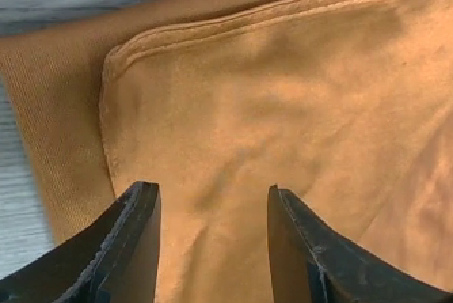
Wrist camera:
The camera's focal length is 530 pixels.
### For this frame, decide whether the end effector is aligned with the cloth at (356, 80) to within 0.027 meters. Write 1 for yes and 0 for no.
0

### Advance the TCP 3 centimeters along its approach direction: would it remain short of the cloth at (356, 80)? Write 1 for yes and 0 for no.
1

